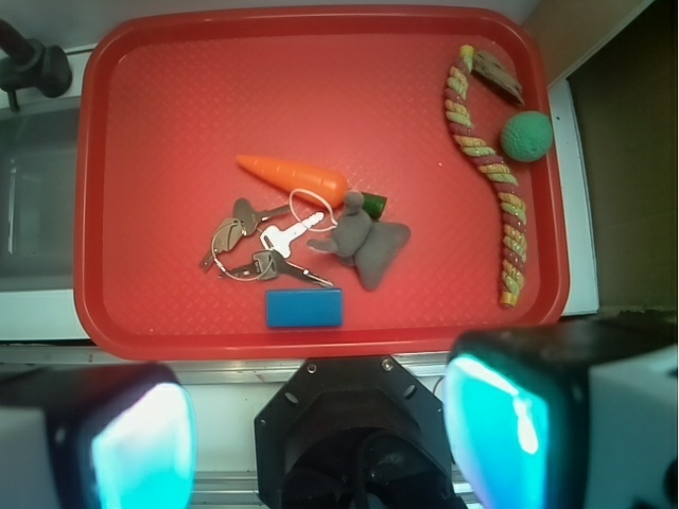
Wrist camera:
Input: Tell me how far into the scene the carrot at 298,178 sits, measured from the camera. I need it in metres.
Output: Relative to the camera, the carrot at 298,178 sits at a depth of 0.305 m.
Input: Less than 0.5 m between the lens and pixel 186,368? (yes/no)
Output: yes
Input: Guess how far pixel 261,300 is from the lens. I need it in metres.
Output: The distance from the camera to pixel 261,300 is 0.307 m.
